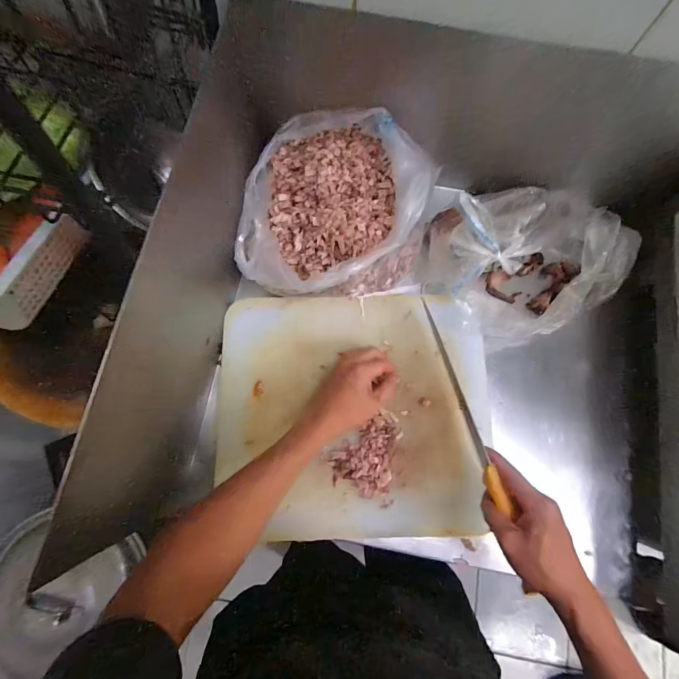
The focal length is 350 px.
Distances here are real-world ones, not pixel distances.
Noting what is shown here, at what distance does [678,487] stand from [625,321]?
226 millimetres

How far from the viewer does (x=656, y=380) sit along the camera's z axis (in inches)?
18.81

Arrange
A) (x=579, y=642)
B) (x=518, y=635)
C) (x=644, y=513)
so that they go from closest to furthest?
(x=579, y=642), (x=644, y=513), (x=518, y=635)

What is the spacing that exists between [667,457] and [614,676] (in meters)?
0.29

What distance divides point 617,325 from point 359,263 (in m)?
0.40

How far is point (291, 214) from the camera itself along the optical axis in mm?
505

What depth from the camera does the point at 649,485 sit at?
0.47 metres

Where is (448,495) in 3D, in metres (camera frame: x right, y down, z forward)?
(0.152, 0.217, 0.483)

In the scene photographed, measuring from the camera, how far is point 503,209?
0.53m

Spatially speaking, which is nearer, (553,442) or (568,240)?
(553,442)

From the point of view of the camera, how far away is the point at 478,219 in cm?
48.3

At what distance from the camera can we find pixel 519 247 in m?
0.48

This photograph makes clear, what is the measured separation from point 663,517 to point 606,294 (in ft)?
0.99

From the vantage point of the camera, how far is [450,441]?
1.621 ft

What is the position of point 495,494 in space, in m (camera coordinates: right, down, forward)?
(0.177, 0.175, 0.393)

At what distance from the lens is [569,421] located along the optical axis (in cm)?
51.8

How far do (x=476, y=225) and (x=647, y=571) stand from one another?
51.4 centimetres

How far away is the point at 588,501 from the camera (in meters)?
0.51

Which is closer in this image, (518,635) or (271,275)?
(271,275)

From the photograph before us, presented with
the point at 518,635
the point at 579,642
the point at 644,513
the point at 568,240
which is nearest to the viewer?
the point at 579,642

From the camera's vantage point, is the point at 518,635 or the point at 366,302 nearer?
the point at 366,302

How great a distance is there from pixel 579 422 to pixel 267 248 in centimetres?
51.8

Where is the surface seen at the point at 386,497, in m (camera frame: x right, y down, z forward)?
(0.066, 0.219, 0.482)
